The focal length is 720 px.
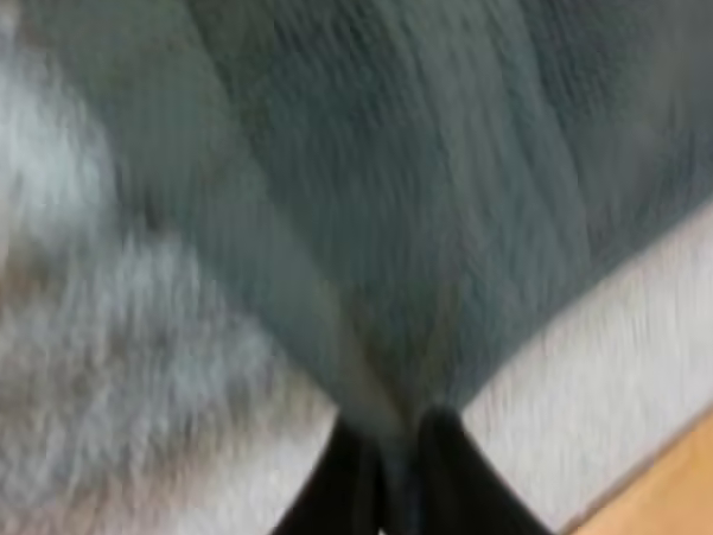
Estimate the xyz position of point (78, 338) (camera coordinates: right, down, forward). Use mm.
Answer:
(-43, 11, 112)

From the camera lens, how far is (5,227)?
0.329 feet

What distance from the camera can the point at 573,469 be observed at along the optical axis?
19.7cm

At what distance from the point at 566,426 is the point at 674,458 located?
59mm

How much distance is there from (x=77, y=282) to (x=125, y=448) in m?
0.036

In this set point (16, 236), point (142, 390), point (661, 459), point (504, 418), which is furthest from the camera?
point (661, 459)

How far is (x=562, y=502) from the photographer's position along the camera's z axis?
0.656 feet

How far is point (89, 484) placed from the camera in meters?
0.122

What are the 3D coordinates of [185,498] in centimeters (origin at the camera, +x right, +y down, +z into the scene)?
(-3.2, 4.3, 13.5)

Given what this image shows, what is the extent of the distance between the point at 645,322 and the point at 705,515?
0.114 meters

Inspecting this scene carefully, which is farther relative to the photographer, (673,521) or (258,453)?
(673,521)

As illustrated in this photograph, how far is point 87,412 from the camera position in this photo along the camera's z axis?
11.7 cm

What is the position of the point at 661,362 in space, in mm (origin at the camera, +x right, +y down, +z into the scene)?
(86, 27, 204)

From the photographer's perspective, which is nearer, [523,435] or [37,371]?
[37,371]

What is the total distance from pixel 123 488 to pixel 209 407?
0.032m

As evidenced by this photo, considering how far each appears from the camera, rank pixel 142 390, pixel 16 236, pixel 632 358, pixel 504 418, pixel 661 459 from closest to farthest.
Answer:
pixel 16 236, pixel 142 390, pixel 504 418, pixel 632 358, pixel 661 459

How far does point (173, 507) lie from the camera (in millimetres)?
134

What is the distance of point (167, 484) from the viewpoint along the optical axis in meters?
0.131

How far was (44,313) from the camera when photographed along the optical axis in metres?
0.108

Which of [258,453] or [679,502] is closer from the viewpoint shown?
[258,453]

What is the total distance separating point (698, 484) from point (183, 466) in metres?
0.181

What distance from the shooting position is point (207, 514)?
0.455ft
